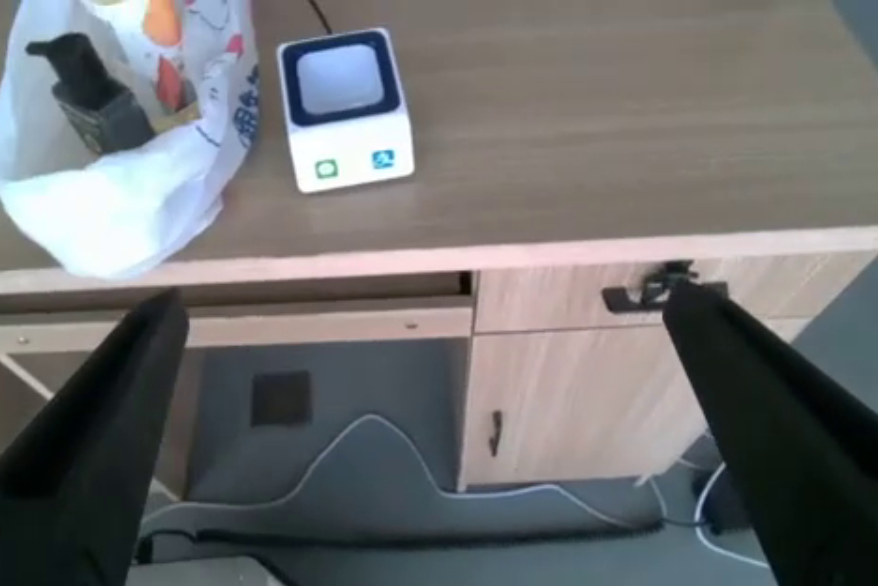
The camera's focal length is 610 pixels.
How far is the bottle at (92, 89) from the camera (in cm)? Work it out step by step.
True span ≈ 4.0 cm
Edge pixels: (63, 109), (110, 77)
Apparent span = √((110 - 63)² + (109 - 77)²) = 57 px
Distance from the camera = focal length × true span / apparent span = 610 × 4.0 / 57 = 42.8 cm
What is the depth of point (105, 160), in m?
0.39
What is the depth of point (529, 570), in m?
1.00
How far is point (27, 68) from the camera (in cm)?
43.4
